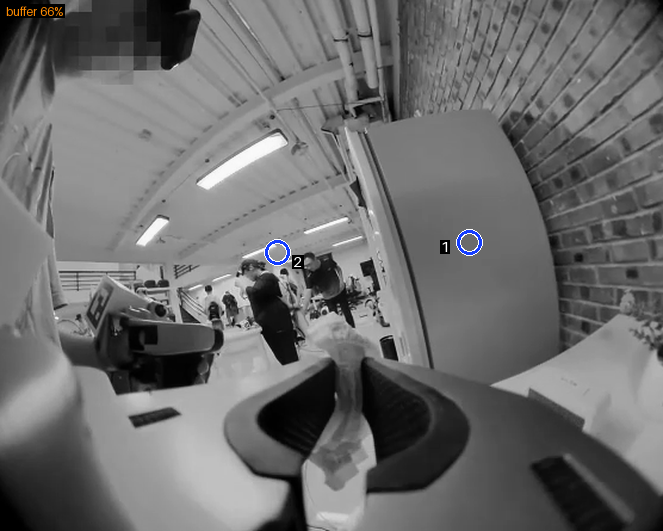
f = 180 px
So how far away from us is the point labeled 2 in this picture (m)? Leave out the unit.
4.19
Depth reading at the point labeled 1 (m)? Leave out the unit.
0.42
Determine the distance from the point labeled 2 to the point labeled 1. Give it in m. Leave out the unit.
4.13
